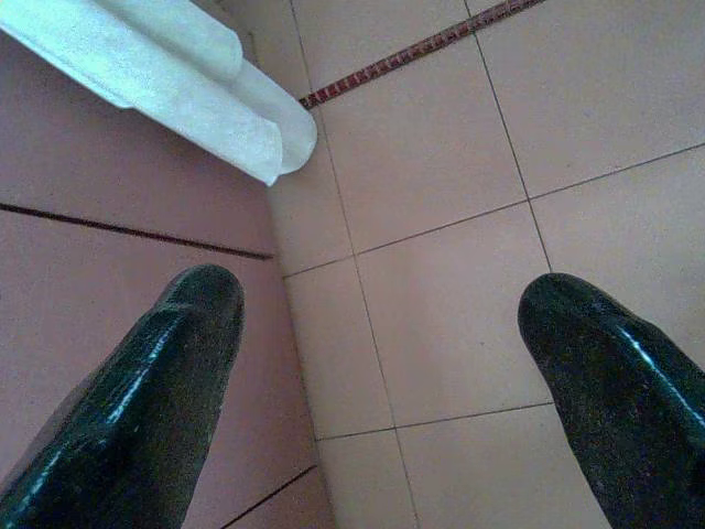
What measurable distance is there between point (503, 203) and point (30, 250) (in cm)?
60.6

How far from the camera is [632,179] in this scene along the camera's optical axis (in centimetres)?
62.4

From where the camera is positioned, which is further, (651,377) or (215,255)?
(215,255)

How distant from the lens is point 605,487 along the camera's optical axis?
77 millimetres

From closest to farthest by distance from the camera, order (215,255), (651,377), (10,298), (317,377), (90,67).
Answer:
(651,377), (10,298), (90,67), (215,255), (317,377)

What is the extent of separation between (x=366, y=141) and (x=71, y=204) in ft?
1.631

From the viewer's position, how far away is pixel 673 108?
61.0 centimetres

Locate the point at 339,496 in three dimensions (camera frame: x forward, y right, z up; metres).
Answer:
(0.813, -0.030, -0.424)

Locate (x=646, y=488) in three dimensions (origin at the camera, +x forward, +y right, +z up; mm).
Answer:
(66, 43, -33)

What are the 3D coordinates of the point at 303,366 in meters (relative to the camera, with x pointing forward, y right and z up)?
(0.843, -0.099, -0.193)

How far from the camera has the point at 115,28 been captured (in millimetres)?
453

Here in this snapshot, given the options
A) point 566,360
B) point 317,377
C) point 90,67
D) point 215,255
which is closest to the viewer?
point 566,360

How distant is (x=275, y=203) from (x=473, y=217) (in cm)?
37.5

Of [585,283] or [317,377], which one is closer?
[585,283]

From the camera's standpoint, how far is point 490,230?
701mm

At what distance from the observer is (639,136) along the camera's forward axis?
626mm

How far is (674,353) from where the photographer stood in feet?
0.213

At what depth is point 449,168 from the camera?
0.739m

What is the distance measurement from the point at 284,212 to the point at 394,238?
0.225 m

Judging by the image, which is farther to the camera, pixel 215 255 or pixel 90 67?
pixel 215 255

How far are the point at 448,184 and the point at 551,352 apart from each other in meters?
0.676

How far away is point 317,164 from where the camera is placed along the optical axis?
0.834m

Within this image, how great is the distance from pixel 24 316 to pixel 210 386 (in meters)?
0.376
